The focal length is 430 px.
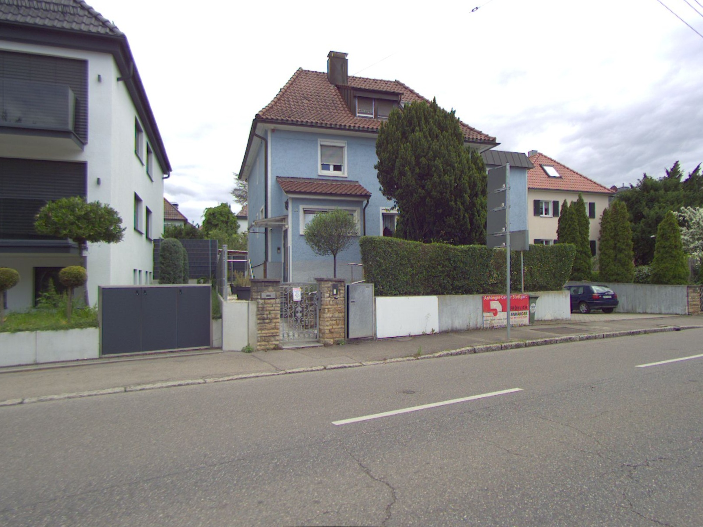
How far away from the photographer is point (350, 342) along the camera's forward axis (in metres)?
9.25

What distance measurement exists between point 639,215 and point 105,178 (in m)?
32.2

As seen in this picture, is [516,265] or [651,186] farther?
[651,186]

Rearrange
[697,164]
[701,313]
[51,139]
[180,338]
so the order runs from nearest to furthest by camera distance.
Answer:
[180,338]
[51,139]
[701,313]
[697,164]

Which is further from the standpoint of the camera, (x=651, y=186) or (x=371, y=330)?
(x=651, y=186)

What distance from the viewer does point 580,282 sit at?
22.0 m

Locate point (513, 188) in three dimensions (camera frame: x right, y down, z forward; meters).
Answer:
(9.21, -4.10, 24.97)

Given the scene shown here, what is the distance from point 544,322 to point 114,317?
11.5 meters

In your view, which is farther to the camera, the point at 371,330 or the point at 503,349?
the point at 371,330

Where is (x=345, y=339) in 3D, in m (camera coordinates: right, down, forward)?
(-0.14, 1.62, 9.55)

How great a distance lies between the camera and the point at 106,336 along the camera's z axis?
25.4ft

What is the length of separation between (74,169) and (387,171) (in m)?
9.16

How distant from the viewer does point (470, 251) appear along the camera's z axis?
12.1 meters

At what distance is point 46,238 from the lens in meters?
9.93

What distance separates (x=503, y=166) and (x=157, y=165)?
18359 mm

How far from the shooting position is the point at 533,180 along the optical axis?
33.6 meters

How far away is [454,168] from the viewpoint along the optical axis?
13450 mm

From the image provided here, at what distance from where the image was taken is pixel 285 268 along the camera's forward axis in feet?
53.8

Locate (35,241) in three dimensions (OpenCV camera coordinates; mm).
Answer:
(-7399, -498, 9870)

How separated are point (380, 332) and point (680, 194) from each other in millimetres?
29844

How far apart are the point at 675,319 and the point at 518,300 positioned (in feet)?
20.6

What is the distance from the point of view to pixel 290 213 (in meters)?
16.4

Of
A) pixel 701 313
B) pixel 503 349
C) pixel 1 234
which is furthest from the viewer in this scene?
pixel 701 313
